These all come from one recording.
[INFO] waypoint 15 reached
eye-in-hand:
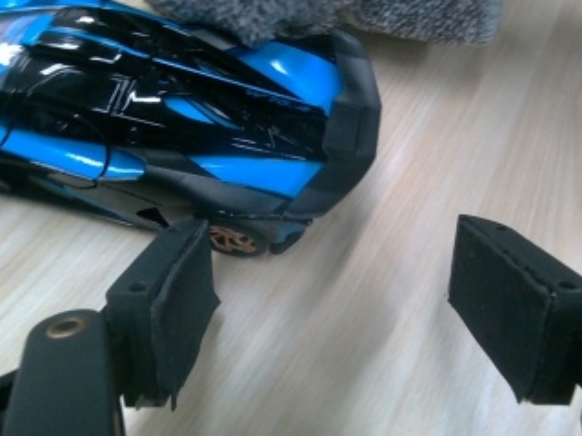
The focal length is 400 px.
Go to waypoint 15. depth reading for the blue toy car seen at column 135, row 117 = 87mm
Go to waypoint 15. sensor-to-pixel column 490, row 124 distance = 161mm
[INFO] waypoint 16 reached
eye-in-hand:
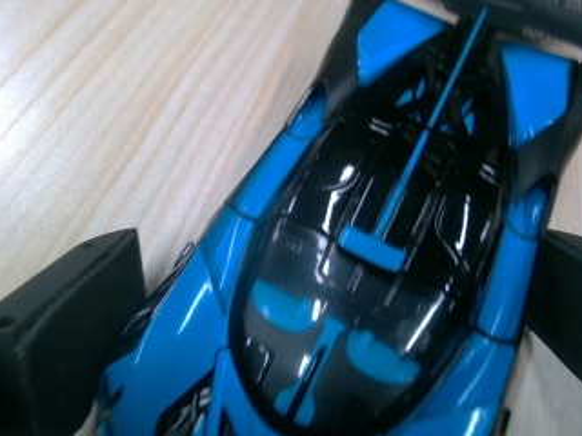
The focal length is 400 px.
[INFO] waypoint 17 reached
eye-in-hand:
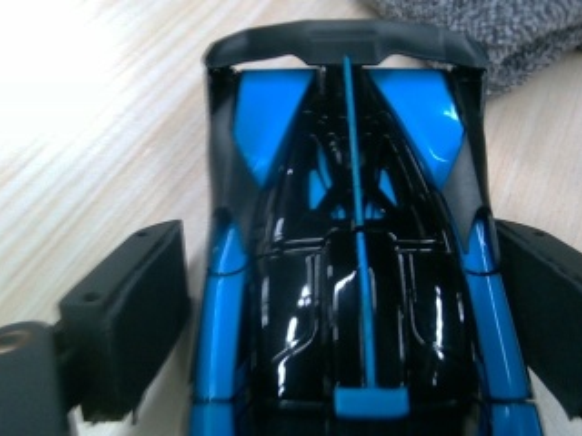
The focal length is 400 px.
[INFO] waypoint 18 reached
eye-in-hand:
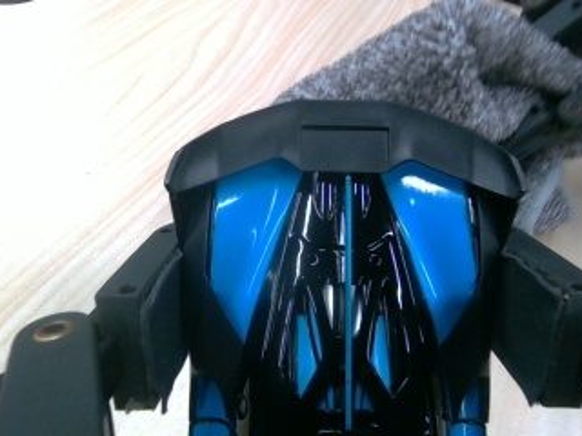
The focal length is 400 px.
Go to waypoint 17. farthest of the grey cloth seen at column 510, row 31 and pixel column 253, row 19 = pixel column 253, row 19
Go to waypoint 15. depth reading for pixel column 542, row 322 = 65mm
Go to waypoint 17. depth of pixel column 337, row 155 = 81mm
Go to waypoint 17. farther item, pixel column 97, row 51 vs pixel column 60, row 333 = pixel column 97, row 51
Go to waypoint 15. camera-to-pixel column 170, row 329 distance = 67mm
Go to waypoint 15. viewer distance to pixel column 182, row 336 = 73mm
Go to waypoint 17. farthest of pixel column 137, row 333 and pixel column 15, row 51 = pixel column 15, row 51
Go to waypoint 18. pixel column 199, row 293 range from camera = 78mm
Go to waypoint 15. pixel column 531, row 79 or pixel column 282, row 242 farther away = pixel column 531, row 79
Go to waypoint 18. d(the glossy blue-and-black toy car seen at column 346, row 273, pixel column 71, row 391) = 47mm
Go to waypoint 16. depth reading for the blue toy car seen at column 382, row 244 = 66mm
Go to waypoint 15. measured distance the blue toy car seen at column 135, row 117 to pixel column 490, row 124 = 139mm
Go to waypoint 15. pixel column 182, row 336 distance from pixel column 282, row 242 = 46mm
